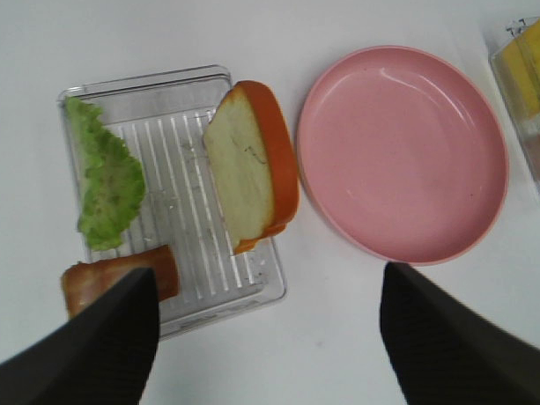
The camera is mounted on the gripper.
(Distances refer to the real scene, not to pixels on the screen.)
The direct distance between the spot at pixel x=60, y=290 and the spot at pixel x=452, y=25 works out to 18.6 inches.
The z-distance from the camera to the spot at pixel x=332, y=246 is 15.7 inches.
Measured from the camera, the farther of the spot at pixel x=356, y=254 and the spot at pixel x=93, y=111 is the spot at pixel x=356, y=254.
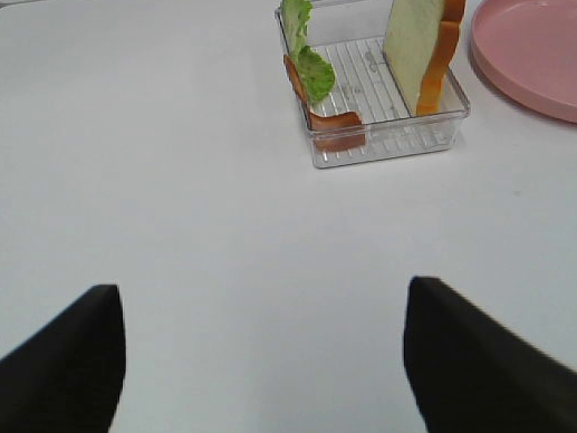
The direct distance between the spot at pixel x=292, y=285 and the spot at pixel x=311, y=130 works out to 5.0 inches.
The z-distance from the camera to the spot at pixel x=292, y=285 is 16.2 inches.
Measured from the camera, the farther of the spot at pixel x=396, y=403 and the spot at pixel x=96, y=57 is the spot at pixel x=96, y=57.
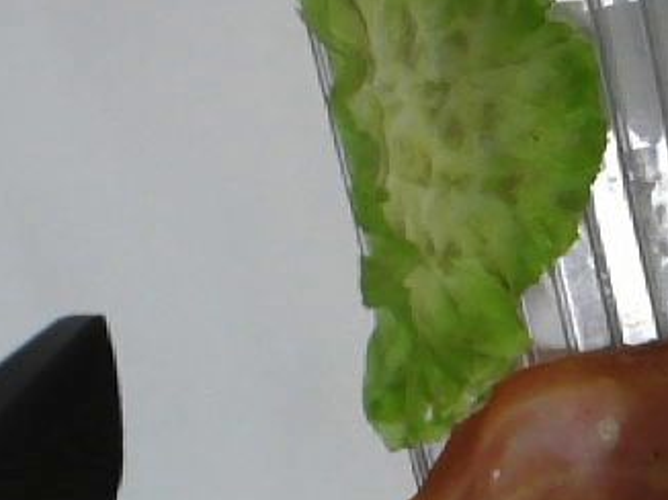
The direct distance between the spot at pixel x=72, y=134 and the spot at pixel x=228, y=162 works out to 1.8 inches.
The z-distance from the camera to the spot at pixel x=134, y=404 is 11.8 inches.
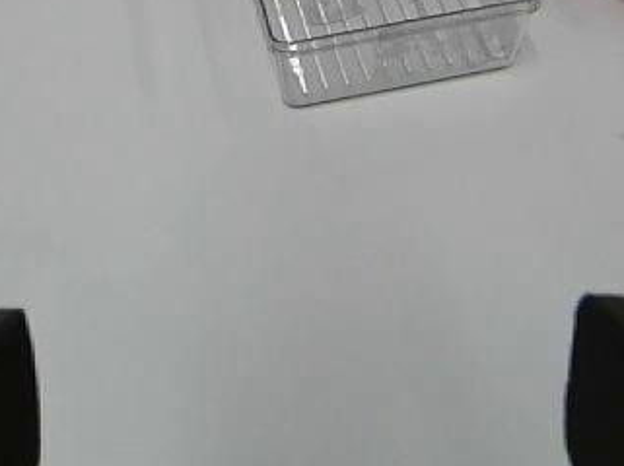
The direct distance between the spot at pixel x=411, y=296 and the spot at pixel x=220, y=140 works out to 4.8 inches.
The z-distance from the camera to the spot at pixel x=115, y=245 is 16.9 inches.
